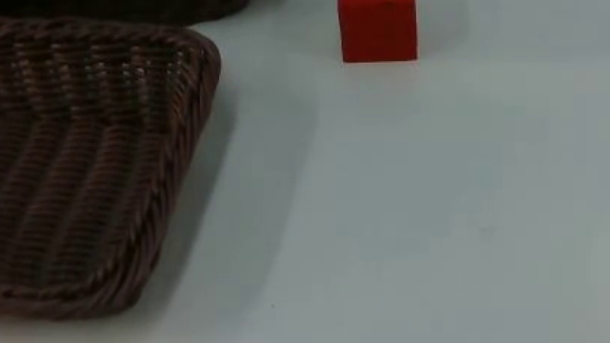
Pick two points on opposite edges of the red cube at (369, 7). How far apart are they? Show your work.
Real size ≈ 4.8 cm
Edges: (337, 9), (416, 6)
Size in the image = √((416 - 337)² + (9 - 6)²) = 79 px
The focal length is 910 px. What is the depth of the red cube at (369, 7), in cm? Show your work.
Depth = focal length · real size / size in the image = 910 · 4.8 / 79 = 55.3 cm
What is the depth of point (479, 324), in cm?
46.0
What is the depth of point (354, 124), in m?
0.557
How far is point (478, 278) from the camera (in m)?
0.478
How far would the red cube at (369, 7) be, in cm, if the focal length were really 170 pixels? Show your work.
Depth = focal length · real size / size in the image = 170 · 4.8 / 79 = 10.3 cm
